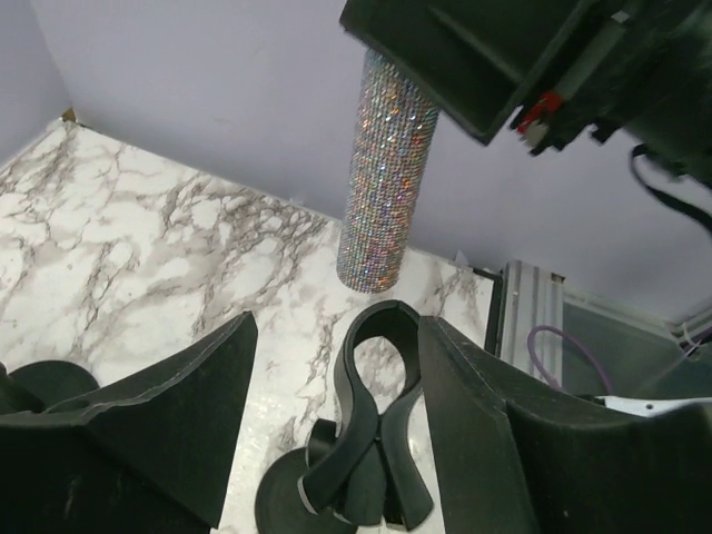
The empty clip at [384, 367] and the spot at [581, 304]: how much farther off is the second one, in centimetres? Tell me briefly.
About 12.3 cm.
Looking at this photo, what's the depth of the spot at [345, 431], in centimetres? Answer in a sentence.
I'd say 18.0 cm.
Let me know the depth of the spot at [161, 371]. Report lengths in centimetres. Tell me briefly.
Depth: 9.3 cm.
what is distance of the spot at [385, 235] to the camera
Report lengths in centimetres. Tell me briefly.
Looks like 23.5 cm.
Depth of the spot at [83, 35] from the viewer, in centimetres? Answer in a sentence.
It's about 58.5 cm away.
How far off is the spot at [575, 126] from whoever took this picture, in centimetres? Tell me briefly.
Around 15.0 cm.
